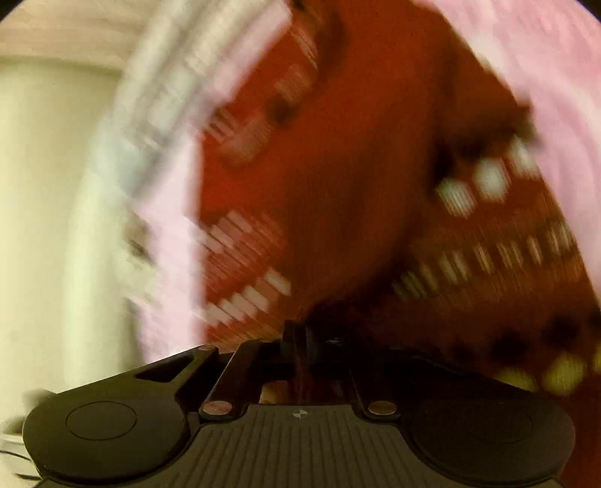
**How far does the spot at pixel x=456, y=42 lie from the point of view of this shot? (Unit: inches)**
approximately 4.0 inches

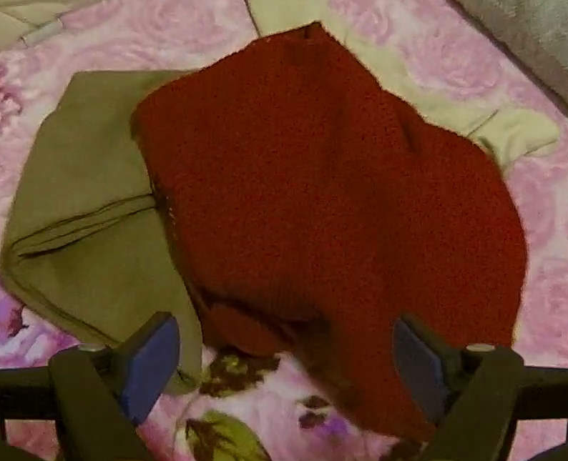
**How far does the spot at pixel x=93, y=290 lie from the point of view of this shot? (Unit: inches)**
approximately 14.8 inches

